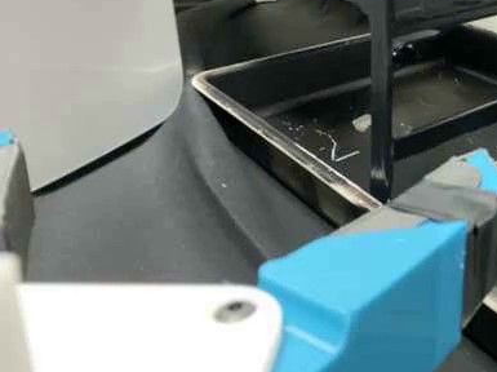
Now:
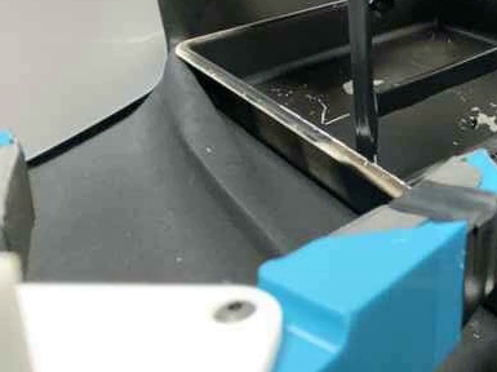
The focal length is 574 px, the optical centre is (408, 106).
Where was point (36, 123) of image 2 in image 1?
[54, 150]
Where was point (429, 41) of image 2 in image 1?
[436, 80]
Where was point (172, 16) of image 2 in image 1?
[189, 46]
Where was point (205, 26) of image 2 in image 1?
[219, 56]
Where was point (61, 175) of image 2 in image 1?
[75, 202]
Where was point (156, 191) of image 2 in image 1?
[169, 224]
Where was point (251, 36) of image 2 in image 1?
[265, 70]
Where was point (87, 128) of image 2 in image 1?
[101, 156]
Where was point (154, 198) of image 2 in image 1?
[167, 230]
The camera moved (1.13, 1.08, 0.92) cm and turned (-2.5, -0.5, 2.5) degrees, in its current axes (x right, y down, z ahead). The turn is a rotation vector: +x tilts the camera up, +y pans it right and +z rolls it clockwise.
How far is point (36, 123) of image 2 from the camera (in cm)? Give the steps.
Match in image 1: (54, 150)
Lens distortion: too large to triangulate
Depth ~ 35.9 cm
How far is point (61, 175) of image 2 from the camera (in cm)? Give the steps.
Match in image 1: (75, 202)
Lens distortion: too large to triangulate
Depth ~ 35.2 cm
